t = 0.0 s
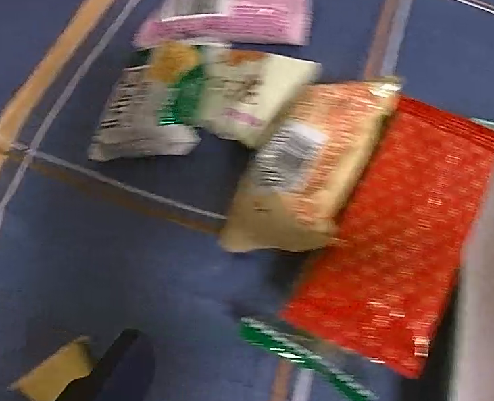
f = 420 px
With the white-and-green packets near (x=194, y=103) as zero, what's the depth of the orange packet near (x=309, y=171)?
About -37 mm.

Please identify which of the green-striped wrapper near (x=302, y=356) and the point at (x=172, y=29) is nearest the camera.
The green-striped wrapper near (x=302, y=356).

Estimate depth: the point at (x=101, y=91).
About 259 mm.

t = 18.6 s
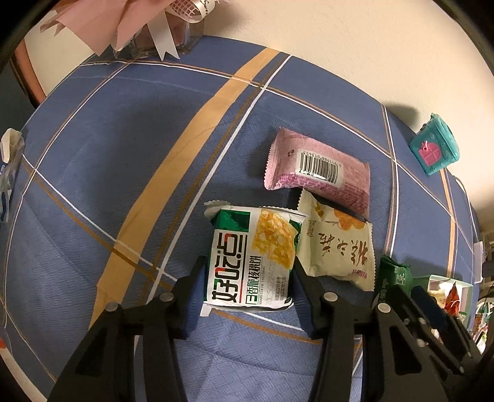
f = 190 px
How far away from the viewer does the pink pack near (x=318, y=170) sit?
About 130 mm.

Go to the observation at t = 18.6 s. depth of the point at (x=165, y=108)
About 169 mm.

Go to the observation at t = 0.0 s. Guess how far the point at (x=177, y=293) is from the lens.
About 202 mm.

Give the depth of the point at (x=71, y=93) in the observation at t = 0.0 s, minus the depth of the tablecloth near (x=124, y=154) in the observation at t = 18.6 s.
115 mm.

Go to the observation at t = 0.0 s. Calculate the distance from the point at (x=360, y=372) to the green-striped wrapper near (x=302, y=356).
About 30 mm.

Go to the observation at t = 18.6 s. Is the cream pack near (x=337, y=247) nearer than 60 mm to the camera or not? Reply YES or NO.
NO.

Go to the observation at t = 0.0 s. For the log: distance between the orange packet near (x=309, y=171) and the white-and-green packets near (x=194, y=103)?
About 76 mm.

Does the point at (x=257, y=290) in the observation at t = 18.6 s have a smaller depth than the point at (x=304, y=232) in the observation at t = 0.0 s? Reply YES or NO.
YES.

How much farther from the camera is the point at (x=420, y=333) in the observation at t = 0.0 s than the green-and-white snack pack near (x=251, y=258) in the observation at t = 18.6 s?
47 mm.

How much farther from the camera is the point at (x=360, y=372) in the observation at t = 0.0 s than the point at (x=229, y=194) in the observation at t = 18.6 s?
27 mm.

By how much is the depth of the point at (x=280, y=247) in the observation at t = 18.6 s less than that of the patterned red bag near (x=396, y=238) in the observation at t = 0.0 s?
58 mm.

